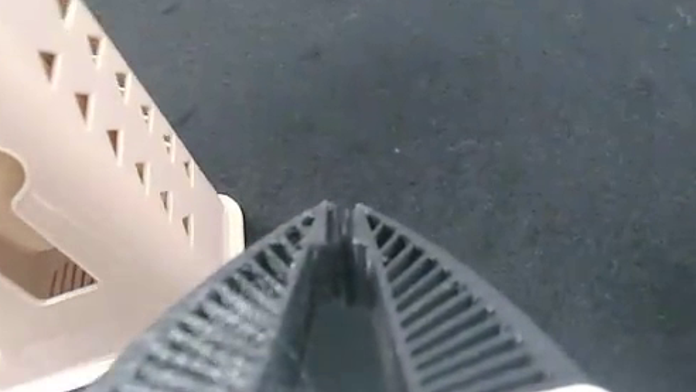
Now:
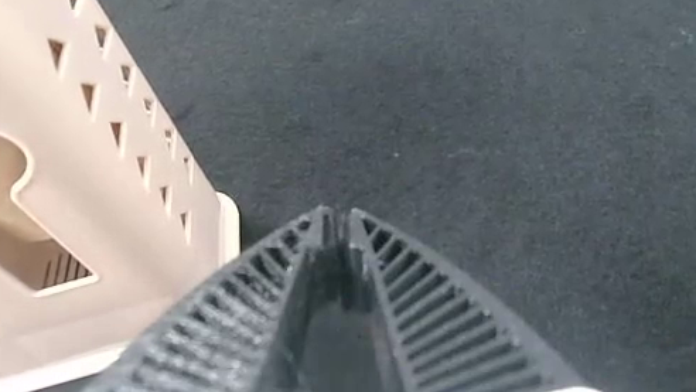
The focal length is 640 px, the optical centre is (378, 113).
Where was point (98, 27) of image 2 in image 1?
[90, 37]
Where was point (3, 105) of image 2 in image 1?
out of view
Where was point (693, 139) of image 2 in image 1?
[695, 122]
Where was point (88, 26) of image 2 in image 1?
[80, 36]
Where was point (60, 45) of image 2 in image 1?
[51, 57]
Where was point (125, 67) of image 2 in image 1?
[120, 74]
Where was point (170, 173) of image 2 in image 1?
[170, 178]
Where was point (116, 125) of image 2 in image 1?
[113, 132]
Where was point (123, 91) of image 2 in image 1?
[119, 98]
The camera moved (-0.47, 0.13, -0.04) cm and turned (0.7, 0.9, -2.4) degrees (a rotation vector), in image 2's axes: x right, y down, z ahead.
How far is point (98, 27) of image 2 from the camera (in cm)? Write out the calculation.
Match in image 1: (90, 37)
Lens distortion: small
Corrected for the turn = (90, 37) rotated by (-0.7, -0.9, 2.4) degrees = (82, 32)
Shift in x = 82 - 98 = -16 px
Pixels from centre = 82 - 378 = -296 px
Depth = (focal length · move right - pixels from centre · move ahead) / shift = (640 · (-0.47) - (-296) · (-0.04)) / (-16) = (-300.8 - 11.84) / (-16) = -312.64 / (-16) = 19.5 cm
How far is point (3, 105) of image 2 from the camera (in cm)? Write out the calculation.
Match in image 1: out of view, so can't triangulate
Estimated depth ≈ 15.1 cm
